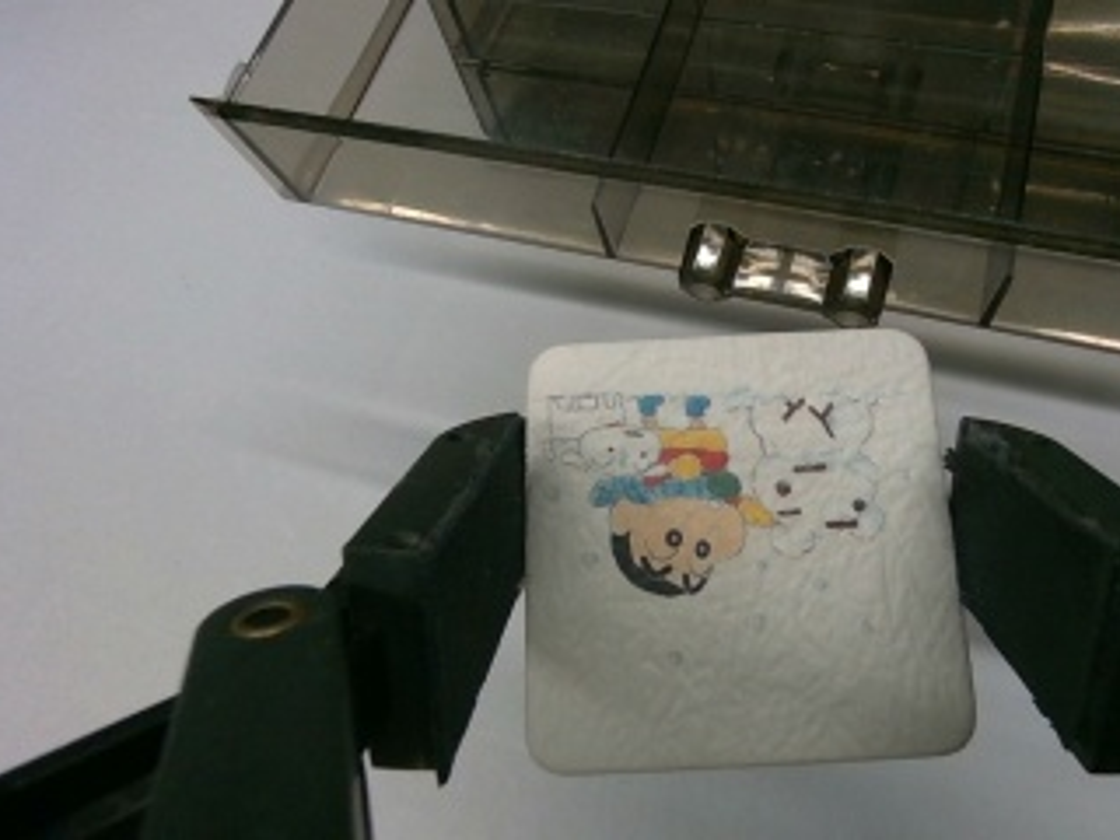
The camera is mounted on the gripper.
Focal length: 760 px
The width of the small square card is 5.1 centimetres.
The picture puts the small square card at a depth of 8.9 centimetres.
